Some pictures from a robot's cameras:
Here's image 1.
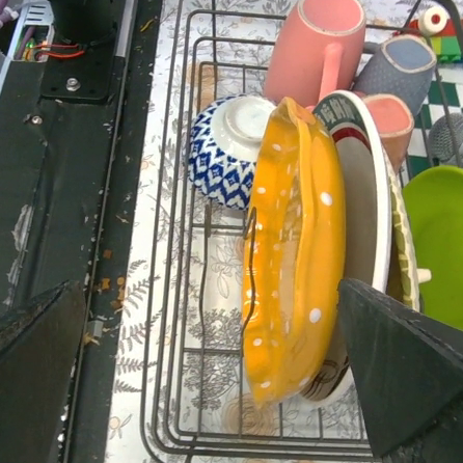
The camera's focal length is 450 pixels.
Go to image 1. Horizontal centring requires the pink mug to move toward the left.
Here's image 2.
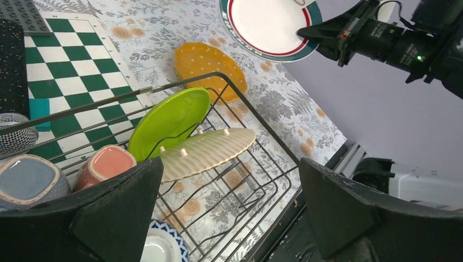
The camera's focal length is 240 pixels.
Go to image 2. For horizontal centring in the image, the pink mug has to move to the right.
